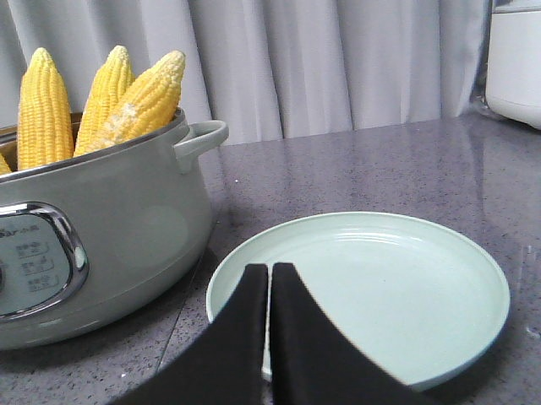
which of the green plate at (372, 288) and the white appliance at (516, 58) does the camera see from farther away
white appliance
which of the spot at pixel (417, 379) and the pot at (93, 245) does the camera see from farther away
pot at (93, 245)
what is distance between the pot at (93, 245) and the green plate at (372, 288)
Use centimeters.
19.8
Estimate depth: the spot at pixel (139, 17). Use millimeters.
727
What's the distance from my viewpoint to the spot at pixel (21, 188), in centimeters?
25.3
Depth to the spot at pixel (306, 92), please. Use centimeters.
76.2
